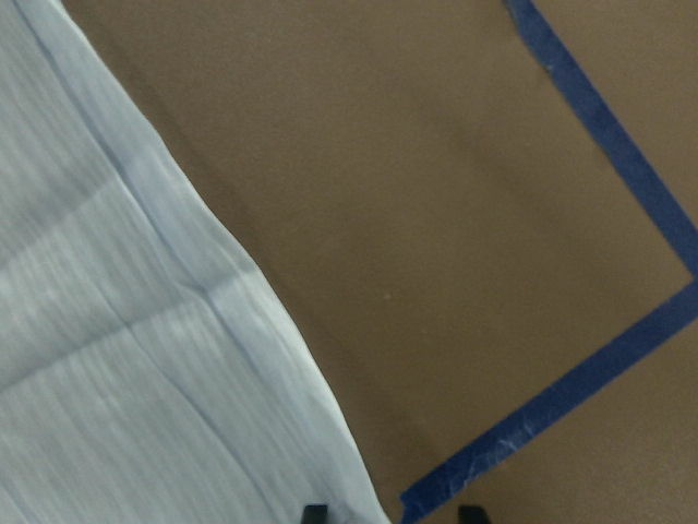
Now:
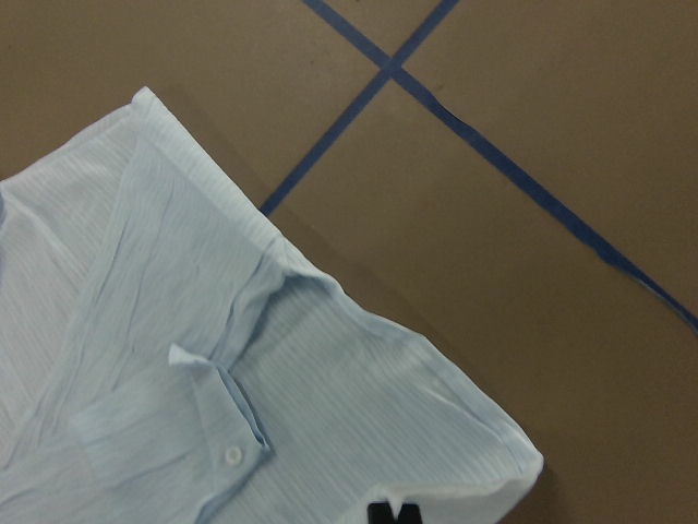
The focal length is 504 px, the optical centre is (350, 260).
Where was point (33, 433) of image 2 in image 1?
out of view
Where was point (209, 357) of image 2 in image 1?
out of view
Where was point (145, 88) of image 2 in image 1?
out of view
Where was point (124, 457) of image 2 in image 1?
out of view
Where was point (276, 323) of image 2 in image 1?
out of view
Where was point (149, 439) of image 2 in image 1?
out of view
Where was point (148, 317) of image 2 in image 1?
out of view
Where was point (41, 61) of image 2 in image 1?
out of view
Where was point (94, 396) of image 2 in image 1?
out of view
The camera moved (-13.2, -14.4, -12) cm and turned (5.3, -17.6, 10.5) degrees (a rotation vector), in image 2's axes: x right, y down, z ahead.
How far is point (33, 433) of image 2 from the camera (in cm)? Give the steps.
In image 1: out of view, so can't triangulate
Depth by eye ≈ 41.4 cm
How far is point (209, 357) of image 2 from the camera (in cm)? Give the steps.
In image 1: out of view, so can't triangulate
Depth by eye ≈ 36.9 cm
